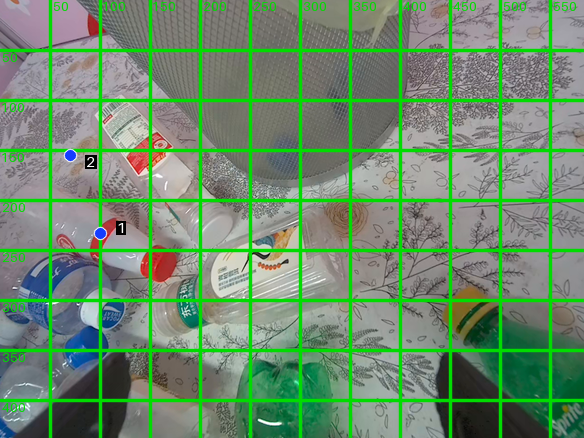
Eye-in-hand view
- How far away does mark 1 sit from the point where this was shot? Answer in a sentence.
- The camera is 0.310m from mark 1.
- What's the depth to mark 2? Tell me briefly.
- 0.458m or so.
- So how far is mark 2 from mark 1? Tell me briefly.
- 0.228m
